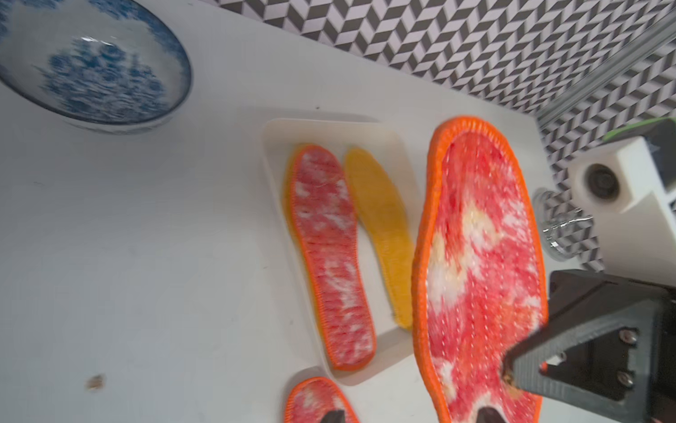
Input: Let me check the distance from the spot at pixel <338, 84> to the spot at pixel <129, 26>. [inches] Round it. Digits only.
Output: 10
Input: how far away is the spot at pixel <338, 84> from the camera in this shot
[inches] Round it. Digits only.
Output: 19
Input: What's the camera's distance to the spot at pixel <212, 54>, in inches? Round it. Digits only.
Output: 16
Input: what is distance of the spot at pixel <490, 69> to the camera
[inches] Round it. Digits only.
Output: 24
Input: Less than 5.5 in from the camera: is that where the spot at pixel <288, 304> is?
Output: No
Input: Depth of the spot at pixel <145, 80> from the viewer, in inches? Round it. Digits only.
Output: 14
Input: distance from camera to the spot at pixel <129, 26>, in inches? Round it. Digits only.
Output: 13
